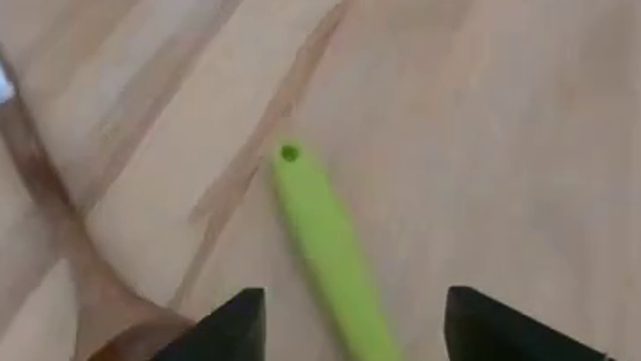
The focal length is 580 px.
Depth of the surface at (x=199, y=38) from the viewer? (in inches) Roughly 9.4 inches from the viewpoint.
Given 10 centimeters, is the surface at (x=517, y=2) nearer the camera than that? no
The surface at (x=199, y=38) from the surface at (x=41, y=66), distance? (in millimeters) About 66 millimeters.
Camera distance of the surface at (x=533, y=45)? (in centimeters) Its depth is about 22.7 centimeters.
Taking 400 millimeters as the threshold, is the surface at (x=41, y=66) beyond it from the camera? no
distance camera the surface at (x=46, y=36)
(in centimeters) Close to 24.6 centimeters.
